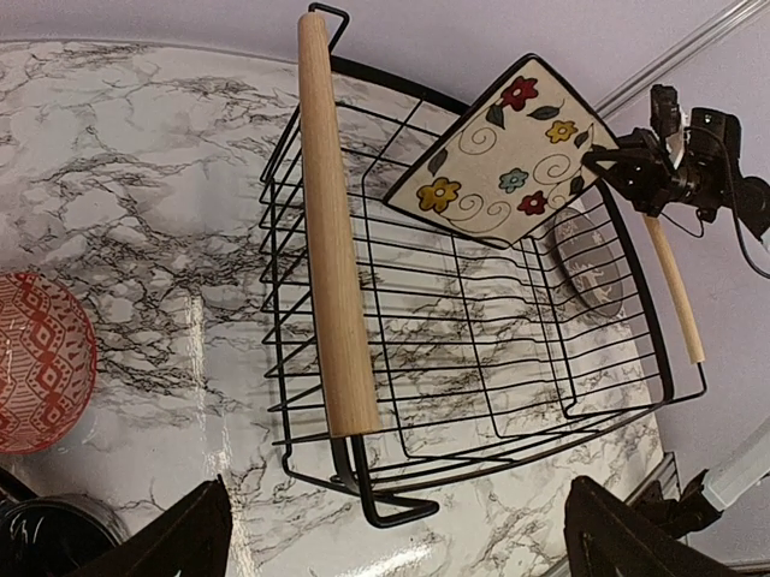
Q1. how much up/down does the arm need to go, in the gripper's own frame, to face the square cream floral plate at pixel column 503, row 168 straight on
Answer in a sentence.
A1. Go 4.1 cm up.

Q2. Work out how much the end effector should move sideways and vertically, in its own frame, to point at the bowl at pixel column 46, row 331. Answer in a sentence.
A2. You'd move 25.4 cm left and 2.8 cm down.

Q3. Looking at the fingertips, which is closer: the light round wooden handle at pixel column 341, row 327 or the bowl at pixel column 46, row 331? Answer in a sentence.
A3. It's the light round wooden handle.

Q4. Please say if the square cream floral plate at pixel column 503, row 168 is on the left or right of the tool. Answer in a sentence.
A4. Pretty sure it's right.

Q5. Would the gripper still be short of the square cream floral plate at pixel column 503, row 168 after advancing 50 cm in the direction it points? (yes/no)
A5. No

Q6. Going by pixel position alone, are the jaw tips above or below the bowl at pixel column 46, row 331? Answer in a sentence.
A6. In the 2D image, the jaw tips are below the bowl at pixel column 46, row 331.

